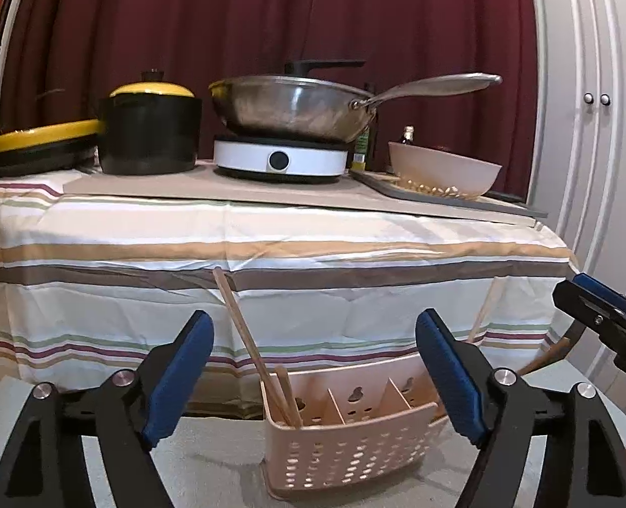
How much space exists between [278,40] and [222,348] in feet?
2.646

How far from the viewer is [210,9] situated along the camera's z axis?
643 millimetres

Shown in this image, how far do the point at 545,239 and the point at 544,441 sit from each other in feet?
1.228

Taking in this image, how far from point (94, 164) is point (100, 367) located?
1.339 feet

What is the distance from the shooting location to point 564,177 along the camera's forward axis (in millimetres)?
754

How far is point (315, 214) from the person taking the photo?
0.432m

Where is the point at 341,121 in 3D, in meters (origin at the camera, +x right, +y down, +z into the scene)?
(0.044, -0.208, 0.460)

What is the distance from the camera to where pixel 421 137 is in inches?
34.95

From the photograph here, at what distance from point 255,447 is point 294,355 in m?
0.157

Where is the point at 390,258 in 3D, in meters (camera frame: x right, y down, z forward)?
(0.103, 0.007, 0.406)

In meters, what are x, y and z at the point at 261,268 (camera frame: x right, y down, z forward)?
(-0.063, 0.019, 0.381)

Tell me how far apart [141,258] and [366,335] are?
32.9 cm

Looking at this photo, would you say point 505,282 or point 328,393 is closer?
point 328,393

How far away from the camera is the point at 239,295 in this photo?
387 mm

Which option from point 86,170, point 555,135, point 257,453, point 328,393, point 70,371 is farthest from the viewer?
point 555,135

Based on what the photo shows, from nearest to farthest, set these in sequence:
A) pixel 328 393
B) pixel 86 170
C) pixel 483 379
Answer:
pixel 483 379
pixel 328 393
pixel 86 170

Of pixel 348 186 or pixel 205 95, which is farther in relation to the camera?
pixel 205 95

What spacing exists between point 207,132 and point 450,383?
771 mm

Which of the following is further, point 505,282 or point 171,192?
point 505,282

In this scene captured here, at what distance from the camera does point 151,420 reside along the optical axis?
0.064 meters

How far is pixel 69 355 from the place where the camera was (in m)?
0.381

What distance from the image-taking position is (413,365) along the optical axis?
28.8 centimetres

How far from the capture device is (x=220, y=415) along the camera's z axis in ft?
1.464
